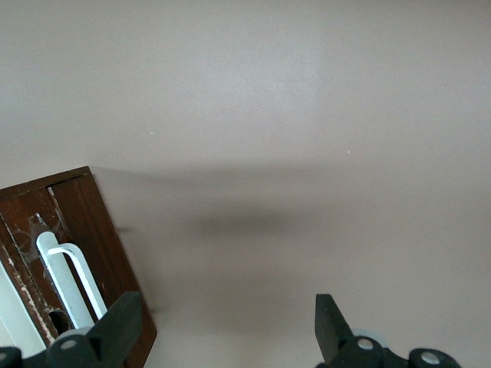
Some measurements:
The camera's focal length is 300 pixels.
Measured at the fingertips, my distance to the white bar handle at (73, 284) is 32 cm.
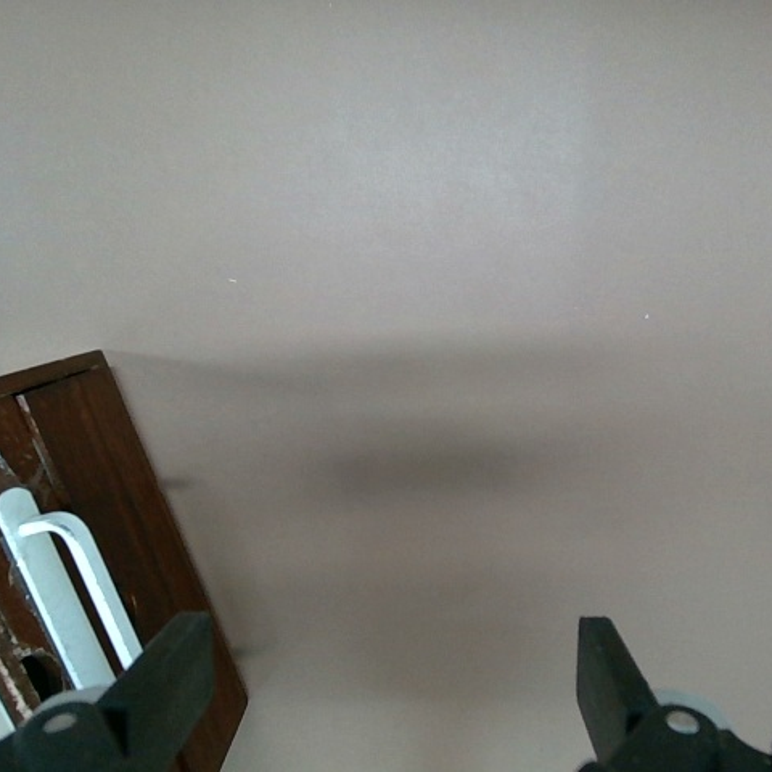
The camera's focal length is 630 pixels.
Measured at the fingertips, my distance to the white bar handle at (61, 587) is 32 cm.
